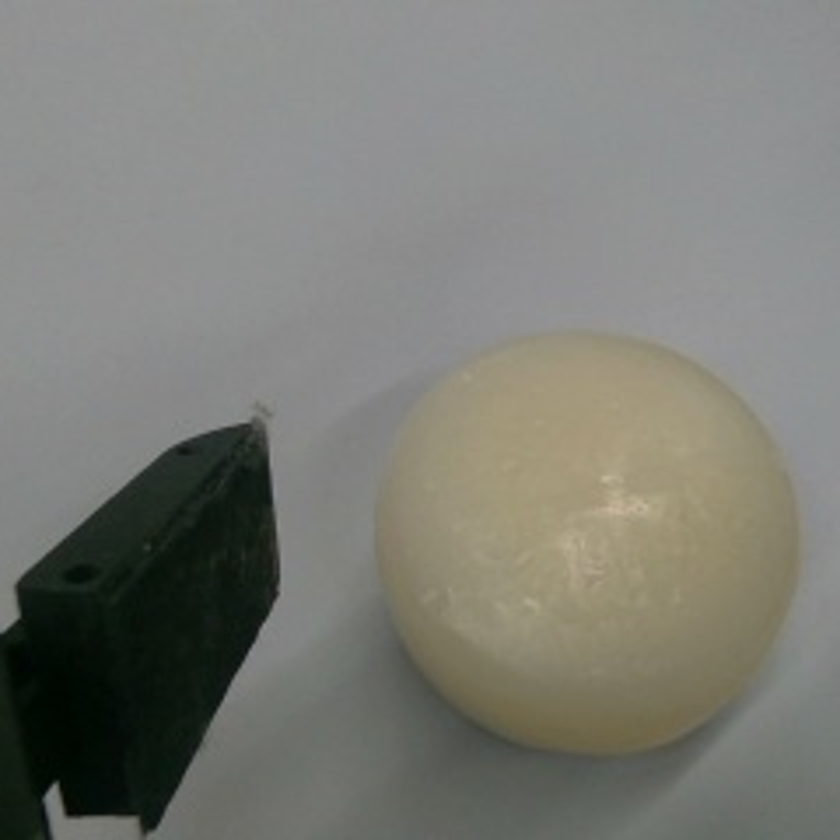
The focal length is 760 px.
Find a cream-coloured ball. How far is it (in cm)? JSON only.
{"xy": [586, 540], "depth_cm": 10.9}
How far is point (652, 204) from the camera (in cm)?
19.1
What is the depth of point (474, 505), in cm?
11.1
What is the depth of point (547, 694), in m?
0.10
